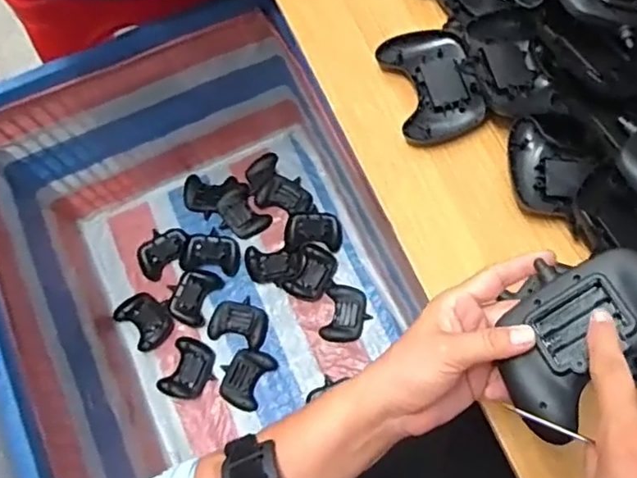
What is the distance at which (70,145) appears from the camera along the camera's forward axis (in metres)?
1.21

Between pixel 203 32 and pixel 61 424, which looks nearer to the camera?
pixel 61 424

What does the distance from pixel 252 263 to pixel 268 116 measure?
13.19 inches

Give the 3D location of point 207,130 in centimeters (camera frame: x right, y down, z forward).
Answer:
(-23.3, -23.2, 132.9)

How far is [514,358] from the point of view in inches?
13.64

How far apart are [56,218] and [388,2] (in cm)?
92.0

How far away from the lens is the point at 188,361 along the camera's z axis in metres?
1.25

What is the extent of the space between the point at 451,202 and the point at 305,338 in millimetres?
752

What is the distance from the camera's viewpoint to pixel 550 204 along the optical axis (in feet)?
1.66

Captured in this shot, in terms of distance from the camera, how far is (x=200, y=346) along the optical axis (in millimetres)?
1258

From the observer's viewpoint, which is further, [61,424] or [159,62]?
[159,62]

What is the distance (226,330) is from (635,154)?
38.30 inches

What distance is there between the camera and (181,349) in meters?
1.25

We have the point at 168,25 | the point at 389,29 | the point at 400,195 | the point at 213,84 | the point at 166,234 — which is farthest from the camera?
the point at 166,234

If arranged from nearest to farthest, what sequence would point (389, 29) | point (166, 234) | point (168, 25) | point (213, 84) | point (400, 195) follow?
1. point (400, 195)
2. point (389, 29)
3. point (168, 25)
4. point (213, 84)
5. point (166, 234)

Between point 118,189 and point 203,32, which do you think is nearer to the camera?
point 203,32

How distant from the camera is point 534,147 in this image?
513mm

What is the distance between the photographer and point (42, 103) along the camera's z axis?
1.10 m

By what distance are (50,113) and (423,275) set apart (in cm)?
87.5

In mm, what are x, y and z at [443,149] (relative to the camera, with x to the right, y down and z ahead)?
(123, -86, 555)

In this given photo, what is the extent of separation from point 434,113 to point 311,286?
0.76 metres

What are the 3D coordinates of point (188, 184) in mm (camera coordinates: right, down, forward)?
(-288, -122, 1403)

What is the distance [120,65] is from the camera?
43.63 inches
